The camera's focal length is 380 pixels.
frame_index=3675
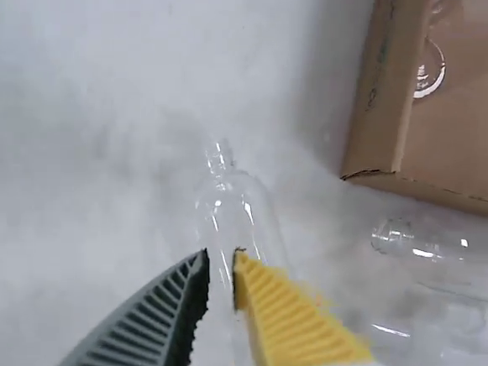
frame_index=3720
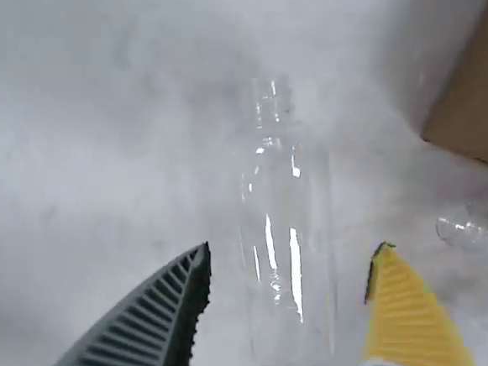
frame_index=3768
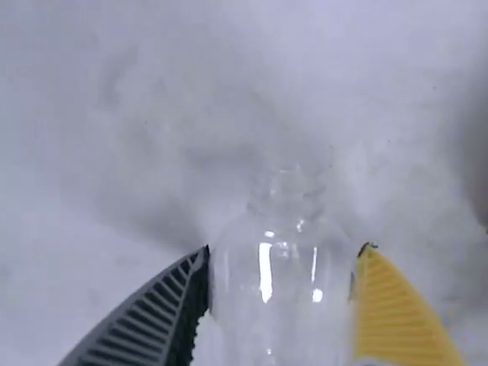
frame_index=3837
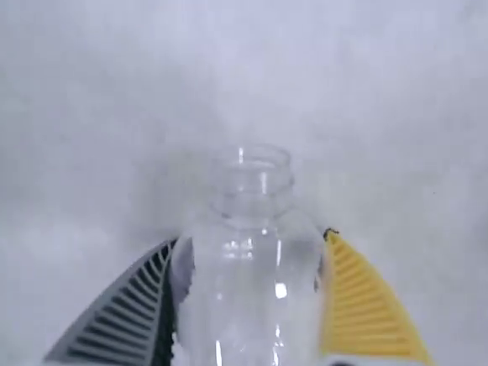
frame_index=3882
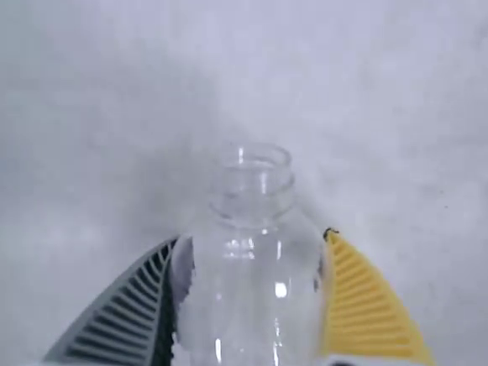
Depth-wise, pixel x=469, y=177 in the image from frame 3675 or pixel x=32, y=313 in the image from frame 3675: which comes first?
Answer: pixel x=32, y=313 in the image from frame 3675
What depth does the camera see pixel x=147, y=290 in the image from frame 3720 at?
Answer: 100mm
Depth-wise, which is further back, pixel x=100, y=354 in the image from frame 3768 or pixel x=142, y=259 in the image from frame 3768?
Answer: pixel x=142, y=259 in the image from frame 3768
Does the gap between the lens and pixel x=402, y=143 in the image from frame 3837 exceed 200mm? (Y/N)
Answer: N
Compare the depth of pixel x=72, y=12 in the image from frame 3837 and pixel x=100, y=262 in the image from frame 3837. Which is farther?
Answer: pixel x=100, y=262 in the image from frame 3837
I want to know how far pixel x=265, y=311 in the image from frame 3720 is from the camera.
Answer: 196mm
